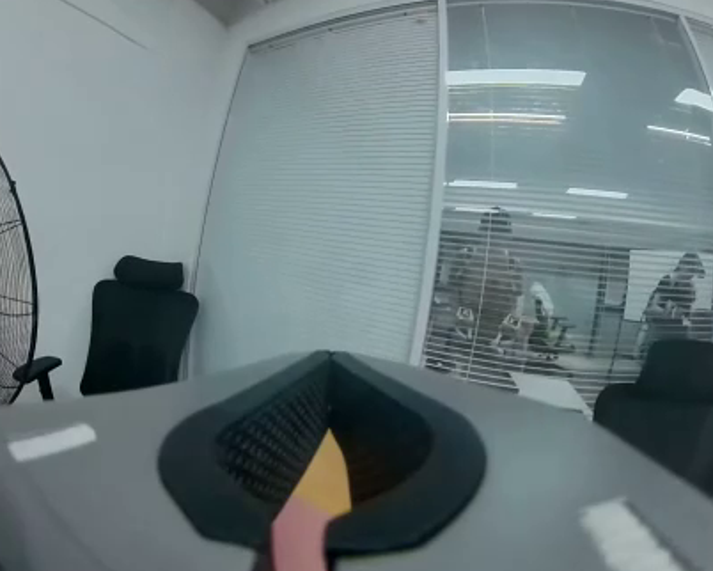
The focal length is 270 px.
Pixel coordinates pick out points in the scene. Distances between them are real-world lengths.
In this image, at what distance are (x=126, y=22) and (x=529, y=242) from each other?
2050 mm

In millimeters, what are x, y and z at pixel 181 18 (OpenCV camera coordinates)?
(-1004, -1490, 857)

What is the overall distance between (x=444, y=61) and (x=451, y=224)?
619 mm

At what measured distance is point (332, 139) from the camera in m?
0.930

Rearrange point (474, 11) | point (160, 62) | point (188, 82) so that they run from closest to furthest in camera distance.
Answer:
point (474, 11), point (160, 62), point (188, 82)

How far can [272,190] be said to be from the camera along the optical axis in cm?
103.9

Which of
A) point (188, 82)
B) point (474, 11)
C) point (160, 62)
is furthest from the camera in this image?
point (188, 82)

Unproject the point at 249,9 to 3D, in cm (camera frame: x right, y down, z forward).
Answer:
(-66.8, -173.1, 105.3)

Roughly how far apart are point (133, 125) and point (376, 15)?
1.310 metres

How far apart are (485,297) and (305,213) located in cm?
69.2

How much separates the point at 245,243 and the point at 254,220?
0.363 feet

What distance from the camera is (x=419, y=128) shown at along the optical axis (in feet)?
2.675

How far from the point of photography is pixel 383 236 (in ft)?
2.914

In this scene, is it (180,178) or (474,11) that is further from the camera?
(180,178)

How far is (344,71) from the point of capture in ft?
2.924

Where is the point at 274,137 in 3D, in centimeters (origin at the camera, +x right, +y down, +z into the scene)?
(-36.4, -64.9, 102.6)

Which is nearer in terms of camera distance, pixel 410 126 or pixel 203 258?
pixel 410 126

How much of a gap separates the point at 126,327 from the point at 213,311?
42.6 cm

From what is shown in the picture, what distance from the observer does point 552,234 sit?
71.6 centimetres

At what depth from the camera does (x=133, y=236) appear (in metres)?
1.076

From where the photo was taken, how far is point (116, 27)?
61.1 cm

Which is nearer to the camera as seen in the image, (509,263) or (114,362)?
(509,263)

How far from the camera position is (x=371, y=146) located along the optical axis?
0.878m
